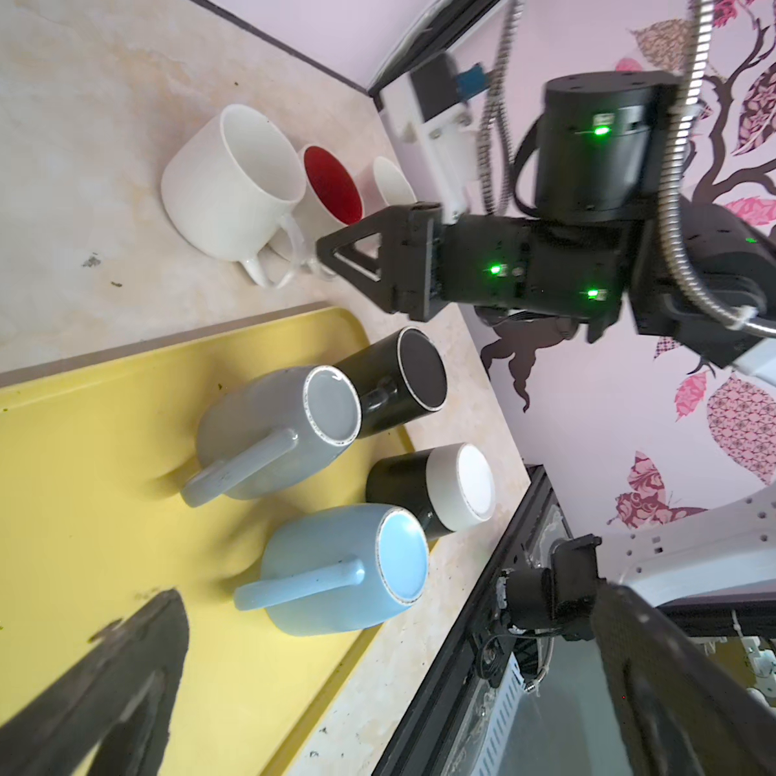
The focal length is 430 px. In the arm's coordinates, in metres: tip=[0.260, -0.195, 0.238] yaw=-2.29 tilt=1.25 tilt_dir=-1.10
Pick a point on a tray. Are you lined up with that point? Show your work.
Tray: pixel (31, 469)
Where the gripper would land, going straight down: (58, 662)
Offset right in the picture ≈ -0.046 m
Offset up in the picture ≈ 0.081 m
Picture right, in the arm's axes = (cos(yaw), sin(yaw)) = (cos(-2.29), sin(-2.29)) = (-0.659, -0.752)
Picture up, in the arm's axes = (-sin(yaw), cos(yaw)) = (0.752, -0.659)
Move = offset right * picture right + offset up * picture up = -0.046 * (-0.659, -0.752) + 0.081 * (0.752, -0.659) = (0.091, -0.019) m
New position = tip + move = (0.260, -0.195) + (0.091, -0.019) = (0.351, -0.214) m
Distance to move = sqrt(0.091^2 + (-0.019)^2) = 0.093 m
Lined up (within 0.02 m)? 0.093 >= 0.02, so no
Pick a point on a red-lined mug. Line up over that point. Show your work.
Red-lined mug: pixel (333, 185)
Where the gripper would land, going straight down: (58, 662)
Offset right in the picture ≈ 0.081 m
Offset up in the picture ≈ 0.402 m
Picture right, in the arm's axes = (cos(yaw), sin(yaw)) = (cos(-2.29), sin(-2.29)) = (-0.659, -0.752)
Picture up, in the arm's axes = (-sin(yaw), cos(yaw)) = (0.752, -0.659)
Move = offset right * picture right + offset up * picture up = 0.081 * (-0.659, -0.752) + 0.402 * (0.752, -0.659) = (0.249, -0.326) m
New position = tip + move = (0.260, -0.195) + (0.249, -0.326) = (0.509, -0.521) m
Distance to move = sqrt(0.249^2 + (-0.326)^2) = 0.410 m
Lined up before moving (within 0.02 m)? 0.410 >= 0.02, so no
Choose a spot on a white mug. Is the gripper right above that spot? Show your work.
White mug: pixel (232, 182)
Where the gripper would land, going straight down: (58, 662)
Offset right in the picture ≈ -0.018 m, after correcting for the viewing angle (in raw pixels, the point is right of the landing spot)
Offset up in the picture ≈ 0.280 m
Picture right, in the arm's axes = (cos(yaw), sin(yaw)) = (cos(-2.29), sin(-2.29)) = (-0.659, -0.752)
Picture up, in the arm's axes = (-sin(yaw), cos(yaw)) = (0.752, -0.659)
Move = offset right * picture right + offset up * picture up = -0.018 * (-0.659, -0.752) + 0.280 * (0.752, -0.659) = (0.222, -0.171) m
New position = tip + move = (0.260, -0.195) + (0.222, -0.171) = (0.482, -0.366) m
Distance to move = sqrt(0.222^2 + (-0.171)^2) = 0.280 m
Lined up (within 0.02 m)? 0.280 >= 0.02, so no
